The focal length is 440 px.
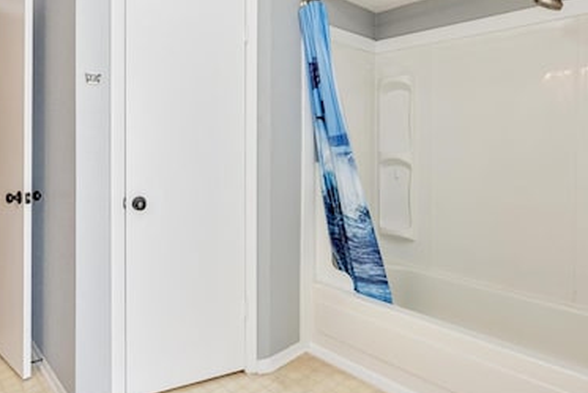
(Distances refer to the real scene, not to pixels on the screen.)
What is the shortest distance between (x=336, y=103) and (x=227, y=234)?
91cm

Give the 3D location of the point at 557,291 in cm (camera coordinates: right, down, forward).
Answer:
(143, 50, 272)

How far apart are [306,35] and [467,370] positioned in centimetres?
175

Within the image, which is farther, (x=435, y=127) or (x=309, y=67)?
(x=435, y=127)

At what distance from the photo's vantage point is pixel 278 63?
2.30m

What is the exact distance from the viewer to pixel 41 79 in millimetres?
2097

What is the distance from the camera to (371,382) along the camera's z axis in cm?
235

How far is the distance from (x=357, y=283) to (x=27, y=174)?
179cm

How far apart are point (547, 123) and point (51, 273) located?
282cm

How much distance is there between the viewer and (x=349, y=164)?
2409mm

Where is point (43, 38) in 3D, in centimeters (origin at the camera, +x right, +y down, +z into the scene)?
(-130, -81, 205)

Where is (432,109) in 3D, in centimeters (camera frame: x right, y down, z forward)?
(94, -61, 313)

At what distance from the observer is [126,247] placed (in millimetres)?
1947

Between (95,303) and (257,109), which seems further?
(257,109)

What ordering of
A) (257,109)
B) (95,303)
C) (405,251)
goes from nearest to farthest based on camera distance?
(95,303)
(257,109)
(405,251)

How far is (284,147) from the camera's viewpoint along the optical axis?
94.2 inches

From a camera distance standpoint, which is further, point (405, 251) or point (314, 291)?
point (405, 251)

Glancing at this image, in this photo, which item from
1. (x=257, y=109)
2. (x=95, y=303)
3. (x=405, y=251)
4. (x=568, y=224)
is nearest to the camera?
(x=95, y=303)

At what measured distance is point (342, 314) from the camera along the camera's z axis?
246 cm

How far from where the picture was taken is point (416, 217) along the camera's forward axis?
3.26 meters

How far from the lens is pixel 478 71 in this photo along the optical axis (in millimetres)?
2894

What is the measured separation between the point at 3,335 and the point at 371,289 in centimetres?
200

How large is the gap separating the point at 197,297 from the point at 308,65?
1364 mm
